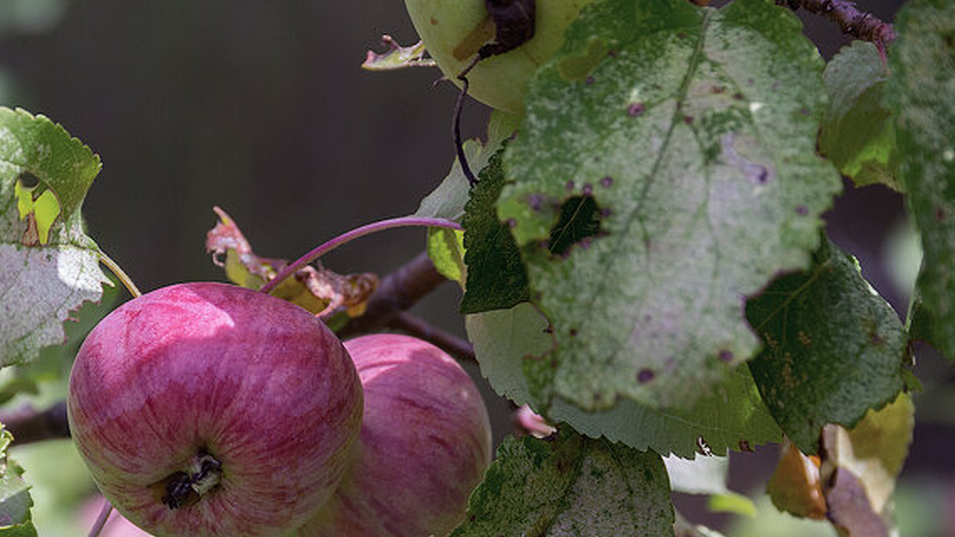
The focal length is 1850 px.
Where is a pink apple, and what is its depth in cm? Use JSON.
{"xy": [215, 413], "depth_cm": 31.1}
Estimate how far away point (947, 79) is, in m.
0.281
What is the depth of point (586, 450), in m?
0.329
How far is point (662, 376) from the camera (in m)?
0.264
